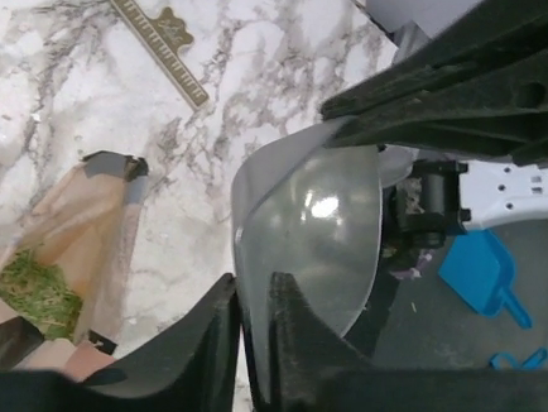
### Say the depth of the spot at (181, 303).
About 466 millimeters.

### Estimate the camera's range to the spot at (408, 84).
About 177 millimeters.

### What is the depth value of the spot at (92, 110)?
About 449 millimeters.

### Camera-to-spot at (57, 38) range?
About 442 millimeters.

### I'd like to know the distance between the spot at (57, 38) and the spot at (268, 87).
About 222 millimeters.

